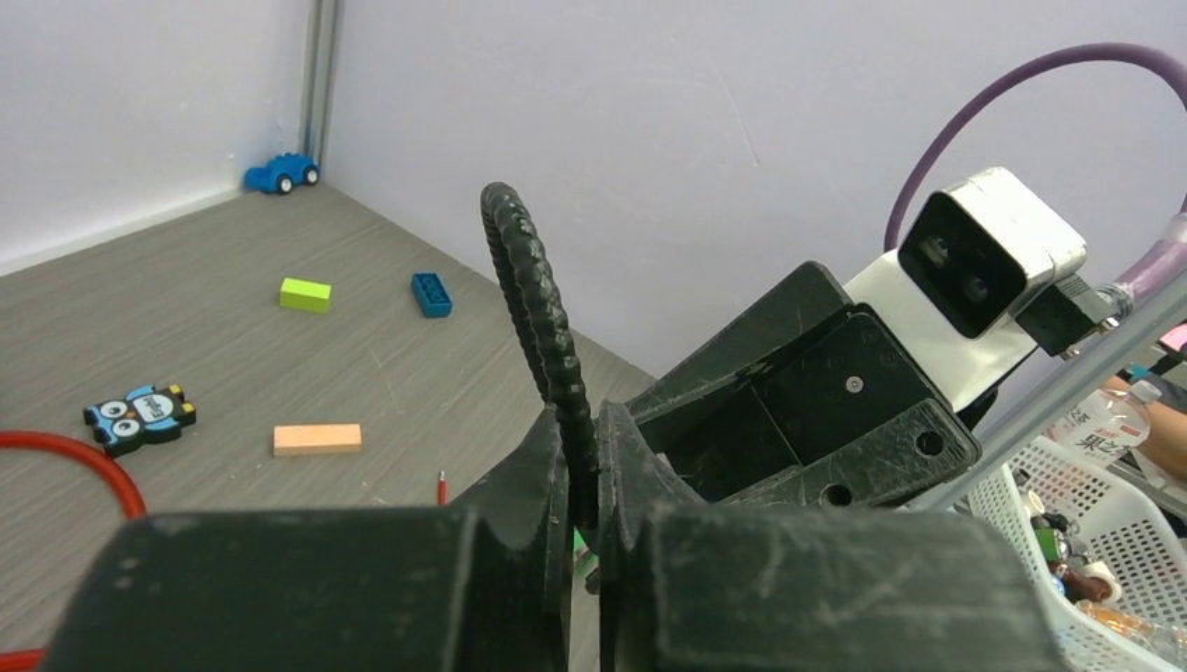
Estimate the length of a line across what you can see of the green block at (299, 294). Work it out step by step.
Actual size ≈ 5.3 cm
Edge pixels: (280, 291), (329, 300)
Size in pixels = √((329 - 280)² + (300 - 291)²) = 50 px
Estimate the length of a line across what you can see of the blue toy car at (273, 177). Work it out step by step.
Actual size ≈ 9.8 cm
Edge pixels: (247, 187), (316, 162)
Size in pixels = √((316 - 247)² + (187 - 162)²) = 73 px
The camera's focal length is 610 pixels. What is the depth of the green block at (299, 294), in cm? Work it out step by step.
Distance = focal length × actual size / size in pixels = 610 × 5.3 / 50 = 64.7 cm
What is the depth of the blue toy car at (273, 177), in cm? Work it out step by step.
Distance = focal length × actual size / size in pixels = 610 × 9.8 / 73 = 81.9 cm
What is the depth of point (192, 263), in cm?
68.4
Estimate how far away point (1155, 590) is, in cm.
78.0
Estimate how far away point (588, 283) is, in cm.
84.5
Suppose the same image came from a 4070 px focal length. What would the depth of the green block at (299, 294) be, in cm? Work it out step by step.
Distance = focal length × actual size / size in pixels = 4070 × 5.3 / 50 = 431.4 cm
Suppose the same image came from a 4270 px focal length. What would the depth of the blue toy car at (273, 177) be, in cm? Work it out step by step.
Distance = focal length × actual size / size in pixels = 4270 × 9.8 / 73 = 573.2 cm
